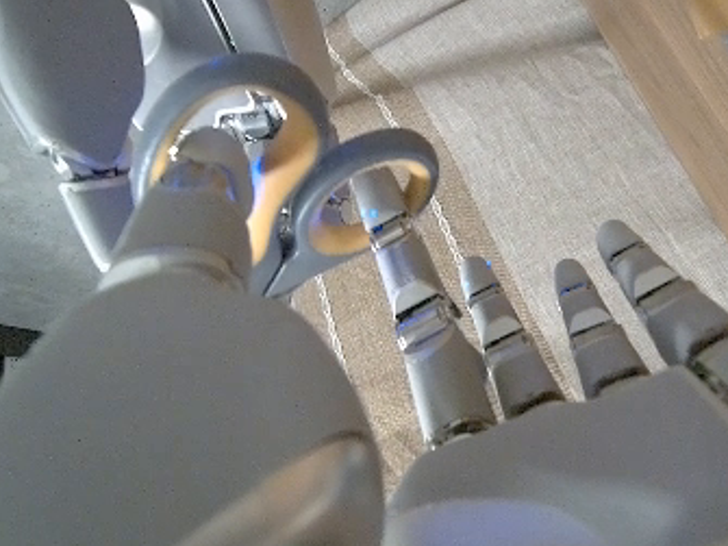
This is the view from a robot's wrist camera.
nearer of the spot at pixel (53,109) and the spot at pixel (605,16) ... the spot at pixel (53,109)
the spot at pixel (94,196) depth value ... 191 mm
Euclidean distance the spot at pixel (94,196) to the spot at pixel (53,109) ... 27 mm
farthest of the spot at pixel (403,48) and the spot at pixel (29,90) ... the spot at pixel (403,48)
front-most of the spot at pixel (587,164), the spot at pixel (127,61) ... the spot at pixel (127,61)
estimated 3D distance, the spot at pixel (127,61) to the spot at pixel (29,90) ... 30 mm
measured distance the spot at pixel (605,16) to the spot at pixel (403,48) ... 356 mm
